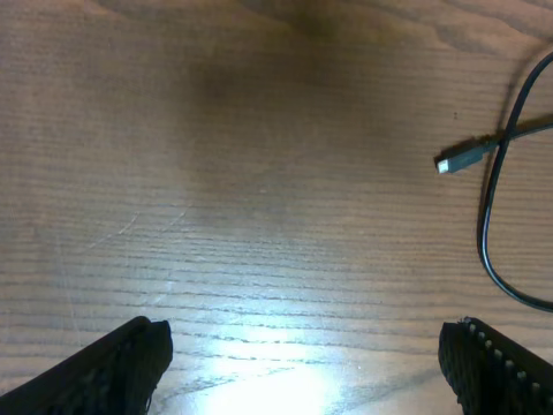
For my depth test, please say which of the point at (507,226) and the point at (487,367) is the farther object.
the point at (507,226)
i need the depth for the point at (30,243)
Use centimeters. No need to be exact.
19 centimetres
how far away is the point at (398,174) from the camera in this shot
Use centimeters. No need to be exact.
21 centimetres
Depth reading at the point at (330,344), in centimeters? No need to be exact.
21 centimetres
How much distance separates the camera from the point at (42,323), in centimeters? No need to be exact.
20 centimetres
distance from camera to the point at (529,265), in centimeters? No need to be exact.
22 centimetres
